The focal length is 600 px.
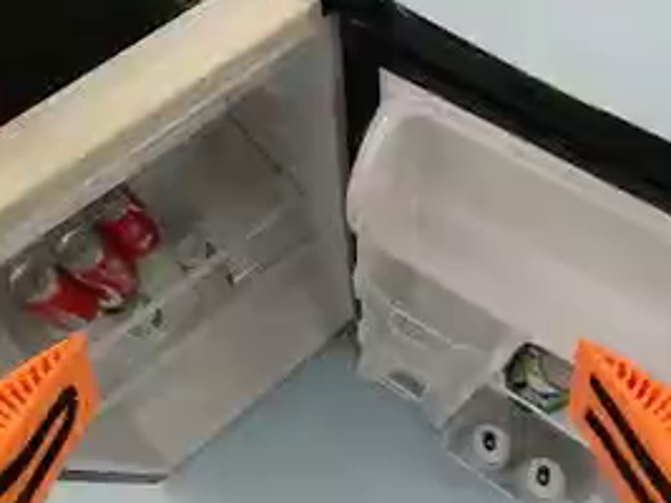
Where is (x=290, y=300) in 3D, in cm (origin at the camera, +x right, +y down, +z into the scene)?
(-7.6, 8.2, 101.7)

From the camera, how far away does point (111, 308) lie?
0.722 meters

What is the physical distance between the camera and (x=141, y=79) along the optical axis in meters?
0.359

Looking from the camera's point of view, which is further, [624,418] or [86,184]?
[86,184]

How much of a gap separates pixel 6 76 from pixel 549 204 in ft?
1.162

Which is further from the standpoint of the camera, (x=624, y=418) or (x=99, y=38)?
(x=99, y=38)

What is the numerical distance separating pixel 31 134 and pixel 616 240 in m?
0.360

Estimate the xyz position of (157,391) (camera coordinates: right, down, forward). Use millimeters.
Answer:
(-275, 215, 934)

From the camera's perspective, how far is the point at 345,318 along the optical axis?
3.578ft

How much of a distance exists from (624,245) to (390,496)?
76.4 cm

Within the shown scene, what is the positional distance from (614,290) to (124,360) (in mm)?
653

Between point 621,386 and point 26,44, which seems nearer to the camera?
point 621,386

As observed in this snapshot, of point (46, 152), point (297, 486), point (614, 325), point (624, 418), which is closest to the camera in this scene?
point (624, 418)

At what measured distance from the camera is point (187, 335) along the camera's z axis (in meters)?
0.899

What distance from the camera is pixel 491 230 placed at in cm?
47.0

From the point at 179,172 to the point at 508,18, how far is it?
3.201 feet

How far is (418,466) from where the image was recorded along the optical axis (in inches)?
40.55

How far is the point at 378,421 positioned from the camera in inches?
41.69

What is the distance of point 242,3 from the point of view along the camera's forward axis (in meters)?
0.376

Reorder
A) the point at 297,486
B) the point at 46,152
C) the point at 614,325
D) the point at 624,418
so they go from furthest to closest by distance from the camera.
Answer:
the point at 297,486, the point at 614,325, the point at 46,152, the point at 624,418

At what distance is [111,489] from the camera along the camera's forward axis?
1003 millimetres

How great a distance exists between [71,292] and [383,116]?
1.418 ft

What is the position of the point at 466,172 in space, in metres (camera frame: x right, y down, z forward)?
(0.093, -0.057, 0.427)
